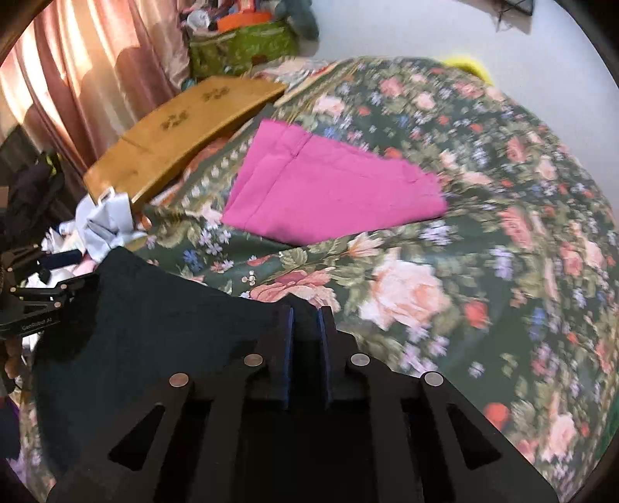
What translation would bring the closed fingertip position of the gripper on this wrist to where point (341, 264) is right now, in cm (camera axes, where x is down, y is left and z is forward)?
(-3.1, -2.7, 4.6)

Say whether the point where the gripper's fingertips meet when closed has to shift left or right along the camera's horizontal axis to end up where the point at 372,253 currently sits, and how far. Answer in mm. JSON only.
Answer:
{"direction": "right", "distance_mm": 51}

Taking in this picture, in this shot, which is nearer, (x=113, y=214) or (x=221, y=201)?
(x=221, y=201)

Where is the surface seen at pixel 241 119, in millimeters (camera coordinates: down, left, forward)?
(-298, 133, 448)

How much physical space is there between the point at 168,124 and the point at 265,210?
430mm

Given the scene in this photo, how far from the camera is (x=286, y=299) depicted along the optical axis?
0.15 meters

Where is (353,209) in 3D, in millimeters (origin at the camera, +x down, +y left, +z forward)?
(-53, -56, 257)

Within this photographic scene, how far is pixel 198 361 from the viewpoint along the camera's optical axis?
0.13 meters

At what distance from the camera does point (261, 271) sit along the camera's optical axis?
8.14 inches

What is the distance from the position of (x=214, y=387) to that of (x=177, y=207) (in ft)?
0.85

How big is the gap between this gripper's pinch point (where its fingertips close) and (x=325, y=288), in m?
0.04

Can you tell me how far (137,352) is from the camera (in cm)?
13.4

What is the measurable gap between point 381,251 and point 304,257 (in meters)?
0.07

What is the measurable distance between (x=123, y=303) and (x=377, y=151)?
0.37 meters

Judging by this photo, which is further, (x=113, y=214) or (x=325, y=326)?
(x=113, y=214)

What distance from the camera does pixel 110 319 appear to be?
154 millimetres

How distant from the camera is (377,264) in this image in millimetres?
165

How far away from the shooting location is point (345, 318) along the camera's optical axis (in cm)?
14.7

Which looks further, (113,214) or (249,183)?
(113,214)

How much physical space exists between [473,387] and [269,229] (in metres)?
0.24

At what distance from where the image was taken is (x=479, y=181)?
274 mm

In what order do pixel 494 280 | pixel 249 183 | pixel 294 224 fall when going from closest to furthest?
1. pixel 494 280
2. pixel 294 224
3. pixel 249 183

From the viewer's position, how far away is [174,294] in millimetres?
166

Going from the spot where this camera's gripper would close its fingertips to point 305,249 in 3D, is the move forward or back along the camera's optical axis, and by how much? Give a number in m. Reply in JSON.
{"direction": "forward", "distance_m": 0.081}

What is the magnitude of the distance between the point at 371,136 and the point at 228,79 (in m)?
0.53

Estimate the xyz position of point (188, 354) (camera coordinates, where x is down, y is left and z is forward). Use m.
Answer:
(0.063, 0.074, 0.133)

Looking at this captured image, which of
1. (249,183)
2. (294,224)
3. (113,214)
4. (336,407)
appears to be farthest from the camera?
(113,214)
